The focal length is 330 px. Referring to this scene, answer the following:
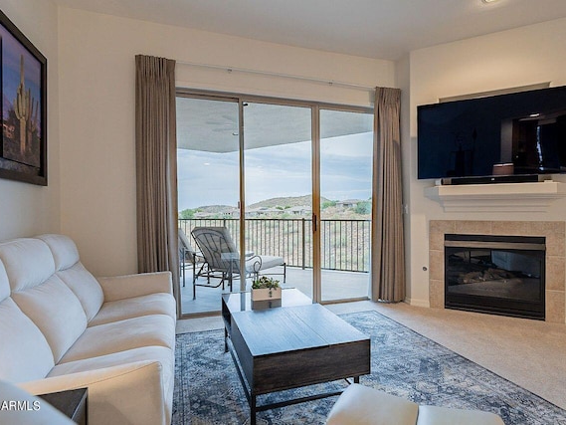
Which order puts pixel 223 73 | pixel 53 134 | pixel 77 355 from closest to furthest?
1. pixel 77 355
2. pixel 53 134
3. pixel 223 73

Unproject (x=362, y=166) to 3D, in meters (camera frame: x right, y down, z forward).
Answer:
(1.00, -0.58, 4.19)

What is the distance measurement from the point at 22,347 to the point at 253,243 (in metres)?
2.62

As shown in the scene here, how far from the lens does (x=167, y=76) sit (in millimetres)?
3240

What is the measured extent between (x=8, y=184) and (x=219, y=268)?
80.9 inches

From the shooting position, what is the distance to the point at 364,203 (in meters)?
4.20

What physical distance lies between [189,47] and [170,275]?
2.26m

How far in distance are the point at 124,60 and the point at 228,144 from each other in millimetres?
1243

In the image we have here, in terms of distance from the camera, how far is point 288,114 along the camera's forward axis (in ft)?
12.9

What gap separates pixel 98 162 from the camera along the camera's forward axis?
3149 millimetres

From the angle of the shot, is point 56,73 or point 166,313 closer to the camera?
point 166,313

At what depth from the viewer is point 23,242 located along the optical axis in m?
1.87

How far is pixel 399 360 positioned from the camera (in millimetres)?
2432

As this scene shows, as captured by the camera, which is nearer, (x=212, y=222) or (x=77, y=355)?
(x=77, y=355)

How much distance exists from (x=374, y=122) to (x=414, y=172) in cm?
76

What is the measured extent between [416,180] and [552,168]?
124 centimetres

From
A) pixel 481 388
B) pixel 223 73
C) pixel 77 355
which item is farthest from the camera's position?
pixel 223 73

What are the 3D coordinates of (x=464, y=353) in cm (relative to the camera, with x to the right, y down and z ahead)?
(138, 108, 253)

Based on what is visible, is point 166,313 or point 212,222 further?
point 212,222

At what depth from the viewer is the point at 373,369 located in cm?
230

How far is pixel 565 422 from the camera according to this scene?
1.70m

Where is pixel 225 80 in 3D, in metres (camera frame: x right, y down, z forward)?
(-0.60, -1.39, 3.52)

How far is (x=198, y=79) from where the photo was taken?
11.3ft
